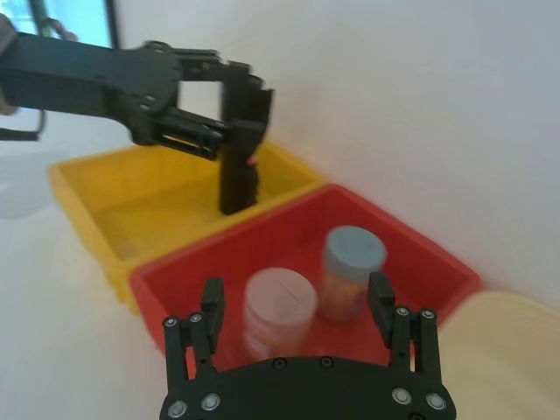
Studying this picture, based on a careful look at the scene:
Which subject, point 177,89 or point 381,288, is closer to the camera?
point 381,288

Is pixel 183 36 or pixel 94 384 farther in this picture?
pixel 183 36

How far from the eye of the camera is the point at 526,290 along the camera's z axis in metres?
0.29

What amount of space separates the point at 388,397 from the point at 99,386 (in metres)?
0.24

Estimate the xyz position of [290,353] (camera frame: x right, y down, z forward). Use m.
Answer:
(0.007, 0.105, 0.251)

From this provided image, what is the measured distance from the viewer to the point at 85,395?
25.3 centimetres

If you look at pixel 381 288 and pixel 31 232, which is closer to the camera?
pixel 381 288

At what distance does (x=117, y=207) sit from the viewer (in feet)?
1.37

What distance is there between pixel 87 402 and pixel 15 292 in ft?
0.45

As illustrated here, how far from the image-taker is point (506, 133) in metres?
0.27

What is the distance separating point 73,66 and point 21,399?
23.5 centimetres

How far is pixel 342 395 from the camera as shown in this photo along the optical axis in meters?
0.10

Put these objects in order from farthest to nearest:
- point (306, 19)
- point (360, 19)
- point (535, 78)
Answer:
point (306, 19), point (360, 19), point (535, 78)

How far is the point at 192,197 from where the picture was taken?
453 millimetres

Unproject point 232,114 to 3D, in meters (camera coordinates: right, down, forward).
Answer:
(-0.048, -0.094, 0.342)

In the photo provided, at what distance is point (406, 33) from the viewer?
29.9 centimetres

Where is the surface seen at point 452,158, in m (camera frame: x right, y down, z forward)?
(0.153, -0.045, 0.305)

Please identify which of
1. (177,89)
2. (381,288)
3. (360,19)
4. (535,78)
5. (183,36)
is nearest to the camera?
(381,288)

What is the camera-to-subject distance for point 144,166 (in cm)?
41.7

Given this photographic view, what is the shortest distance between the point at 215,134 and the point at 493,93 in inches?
8.59

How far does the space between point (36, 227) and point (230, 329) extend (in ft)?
0.84

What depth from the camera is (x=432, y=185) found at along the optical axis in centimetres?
32.6

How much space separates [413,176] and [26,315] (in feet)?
1.23
